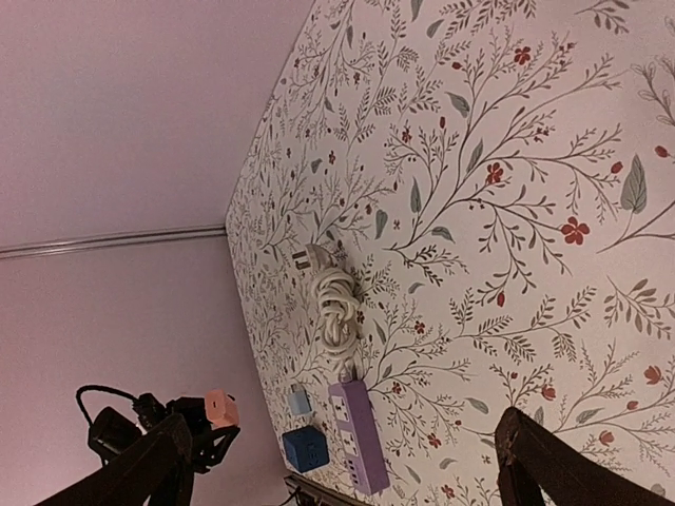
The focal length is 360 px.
How would the fingertips need to move, in millimeters along the camera axes x right, y down, z forward, to reach the pink plug? Give x, y, z. (-145, 140, 304)
If the gripper had to move its fingertip point to the purple power strip, what x, y, z displacement in millimeters along the camera axes (x right, y down, z forward) would that be? (33, 221, 304)
